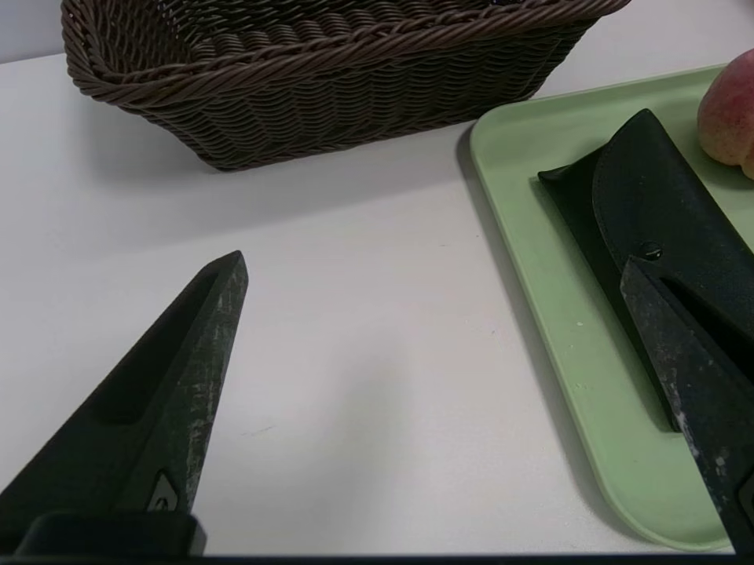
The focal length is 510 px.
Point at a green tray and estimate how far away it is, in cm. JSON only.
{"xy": [532, 136], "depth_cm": 33.3}
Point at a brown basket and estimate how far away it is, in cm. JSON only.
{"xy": [273, 79], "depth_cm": 24.1}
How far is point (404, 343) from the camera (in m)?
0.270
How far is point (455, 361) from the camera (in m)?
0.264
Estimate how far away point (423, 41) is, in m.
0.242
